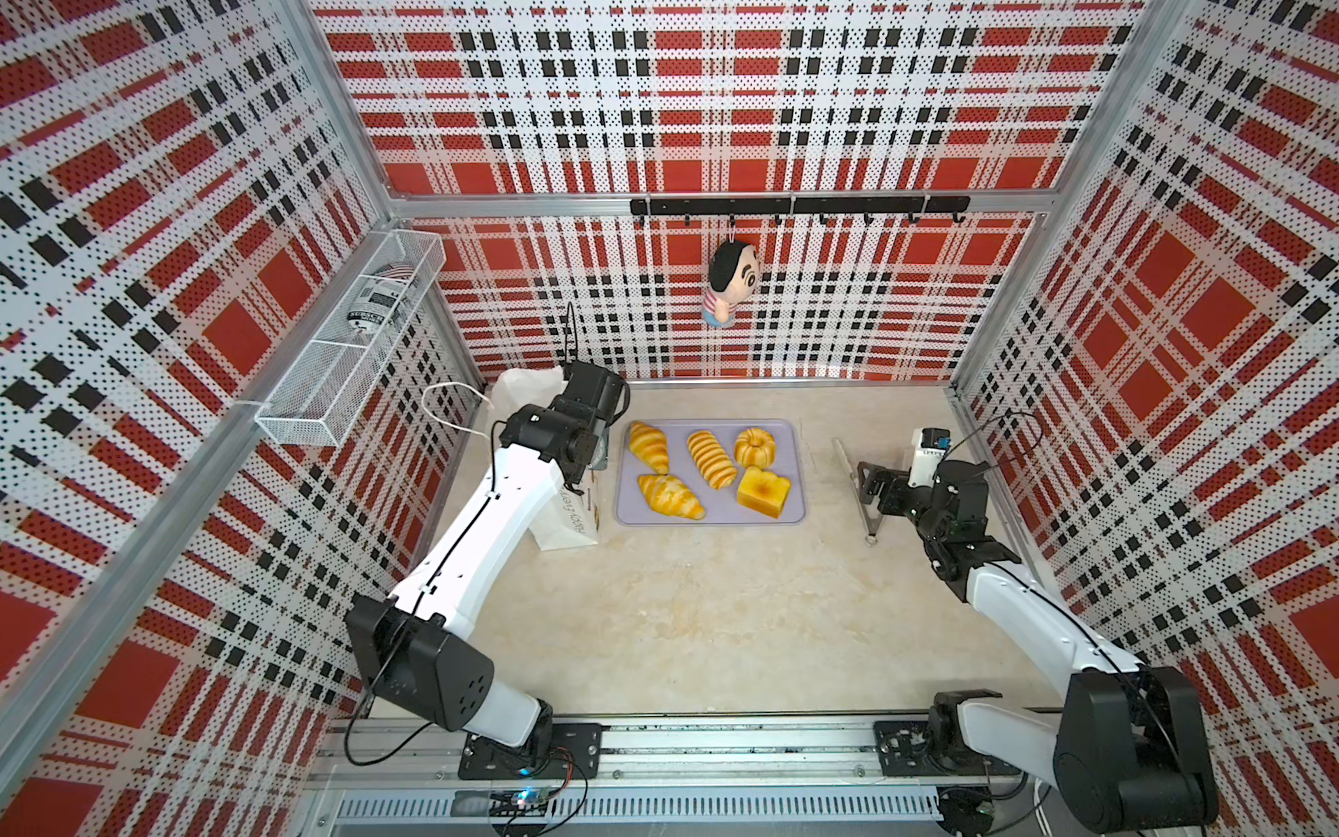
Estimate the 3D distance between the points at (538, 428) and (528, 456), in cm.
3.4
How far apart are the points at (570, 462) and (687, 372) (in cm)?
76.6
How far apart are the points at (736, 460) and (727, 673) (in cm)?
42.3
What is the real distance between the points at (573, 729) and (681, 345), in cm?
81.3
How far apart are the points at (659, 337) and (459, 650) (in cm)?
88.4
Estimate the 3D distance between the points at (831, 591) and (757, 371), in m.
0.578
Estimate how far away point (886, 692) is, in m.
0.834
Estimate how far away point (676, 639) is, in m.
0.859
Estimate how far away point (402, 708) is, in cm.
44.2
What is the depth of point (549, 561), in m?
0.950
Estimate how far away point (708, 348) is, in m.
1.236
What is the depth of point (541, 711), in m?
0.659
